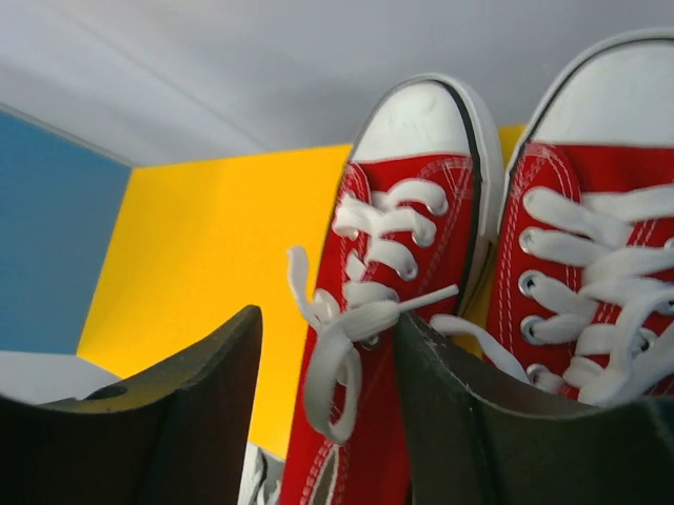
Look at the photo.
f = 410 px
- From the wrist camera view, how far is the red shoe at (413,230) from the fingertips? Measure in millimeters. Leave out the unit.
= 47
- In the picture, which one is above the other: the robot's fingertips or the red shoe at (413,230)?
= the red shoe at (413,230)
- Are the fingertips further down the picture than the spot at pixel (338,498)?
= no
